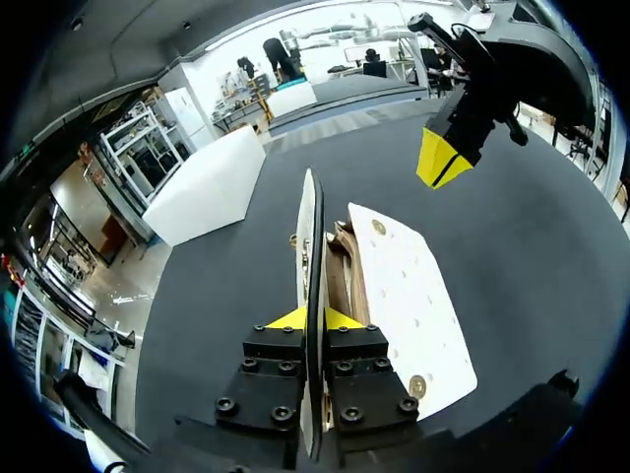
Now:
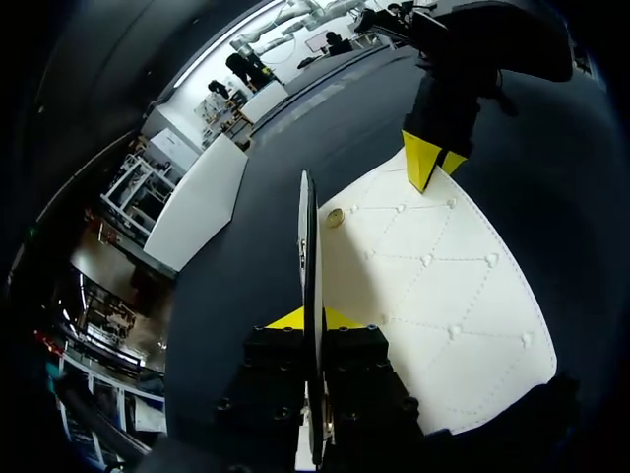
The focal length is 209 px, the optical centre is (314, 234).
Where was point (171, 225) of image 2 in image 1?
[182, 202]
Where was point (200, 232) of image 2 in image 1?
[208, 218]
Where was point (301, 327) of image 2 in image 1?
on the gripper
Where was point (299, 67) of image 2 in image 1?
[329, 71]
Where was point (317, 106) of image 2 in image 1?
[347, 132]
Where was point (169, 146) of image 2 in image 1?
[180, 106]
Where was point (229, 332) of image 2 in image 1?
[234, 328]
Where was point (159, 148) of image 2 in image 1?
[171, 105]
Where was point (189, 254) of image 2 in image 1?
[191, 235]
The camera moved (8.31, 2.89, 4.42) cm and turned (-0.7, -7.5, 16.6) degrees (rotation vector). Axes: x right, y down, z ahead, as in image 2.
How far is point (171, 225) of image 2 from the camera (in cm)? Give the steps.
Same point in image 1: (182, 202)
Lens distortion: too large to triangulate
Estimated depth: about 44.8 cm
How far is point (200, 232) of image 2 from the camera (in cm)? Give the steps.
Same point in image 1: (208, 218)
Lens distortion: too large to triangulate
Estimated depth: about 47.9 cm
